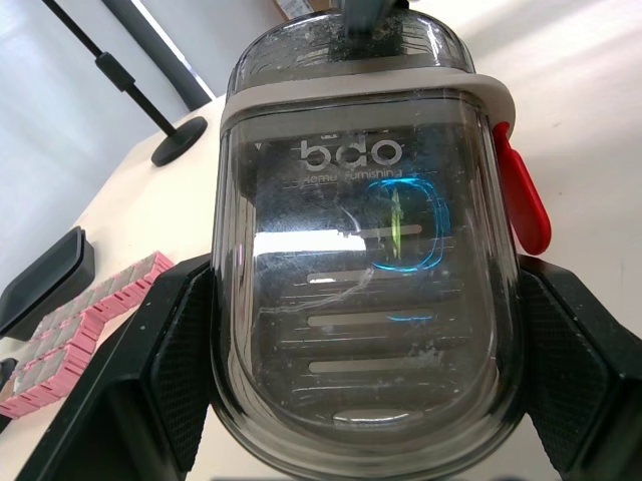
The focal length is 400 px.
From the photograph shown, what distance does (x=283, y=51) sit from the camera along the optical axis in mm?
98

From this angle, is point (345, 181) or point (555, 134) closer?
point (345, 181)

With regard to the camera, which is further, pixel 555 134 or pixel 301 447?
pixel 555 134

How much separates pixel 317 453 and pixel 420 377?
0.024 metres

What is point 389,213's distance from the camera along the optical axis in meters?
0.082

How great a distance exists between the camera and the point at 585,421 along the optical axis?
61mm

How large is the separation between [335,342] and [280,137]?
46mm

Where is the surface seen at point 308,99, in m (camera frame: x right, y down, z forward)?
(-0.003, -0.032, 0.088)

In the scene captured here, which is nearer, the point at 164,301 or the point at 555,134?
the point at 164,301

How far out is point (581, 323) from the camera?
0.207 feet

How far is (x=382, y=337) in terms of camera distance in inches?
2.96

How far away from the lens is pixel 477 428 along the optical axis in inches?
2.76

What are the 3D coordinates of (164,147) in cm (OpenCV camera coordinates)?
(-25.6, -15.0, 62.9)

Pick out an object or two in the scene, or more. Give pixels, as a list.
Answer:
- red latch (522, 199)

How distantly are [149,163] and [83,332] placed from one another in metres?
0.414

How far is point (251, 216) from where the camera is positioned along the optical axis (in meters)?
0.085

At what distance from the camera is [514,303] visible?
76mm

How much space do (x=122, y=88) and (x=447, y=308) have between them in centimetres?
65.8
